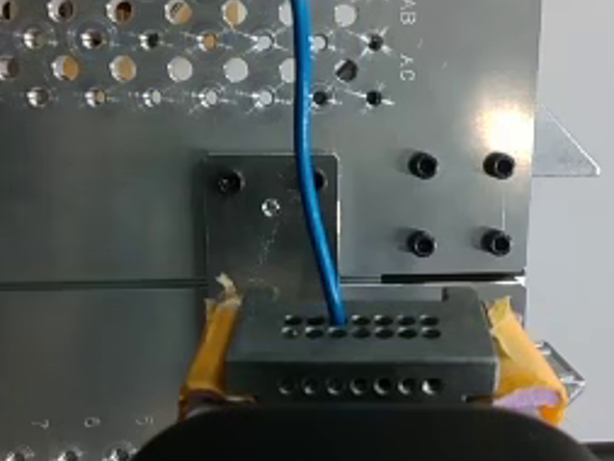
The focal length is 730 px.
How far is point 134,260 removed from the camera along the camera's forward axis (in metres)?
0.280

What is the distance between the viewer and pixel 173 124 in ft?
0.885

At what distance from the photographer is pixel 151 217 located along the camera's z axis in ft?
0.907

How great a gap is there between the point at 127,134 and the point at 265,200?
0.055 meters

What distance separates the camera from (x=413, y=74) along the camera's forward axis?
0.268 metres

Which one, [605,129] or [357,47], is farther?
[605,129]

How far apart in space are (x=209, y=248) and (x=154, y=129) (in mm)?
48

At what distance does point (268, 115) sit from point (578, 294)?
0.526ft

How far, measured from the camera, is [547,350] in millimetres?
326

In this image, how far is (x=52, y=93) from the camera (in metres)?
0.267

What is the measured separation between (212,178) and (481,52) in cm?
11.0

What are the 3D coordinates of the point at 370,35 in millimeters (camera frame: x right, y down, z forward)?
(23, -71, 265)

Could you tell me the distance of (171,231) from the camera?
27.8 cm

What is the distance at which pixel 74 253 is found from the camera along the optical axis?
10.97 inches

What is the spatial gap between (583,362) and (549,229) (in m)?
0.070

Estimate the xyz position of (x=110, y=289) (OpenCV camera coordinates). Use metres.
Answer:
(-0.074, 0.023, 0.282)

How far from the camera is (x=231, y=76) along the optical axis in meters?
0.267

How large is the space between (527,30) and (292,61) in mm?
88

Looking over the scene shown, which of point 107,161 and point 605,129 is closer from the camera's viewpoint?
point 107,161

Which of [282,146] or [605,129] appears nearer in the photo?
[282,146]

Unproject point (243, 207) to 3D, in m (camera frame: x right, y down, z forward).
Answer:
(-0.023, -0.009, 0.271)
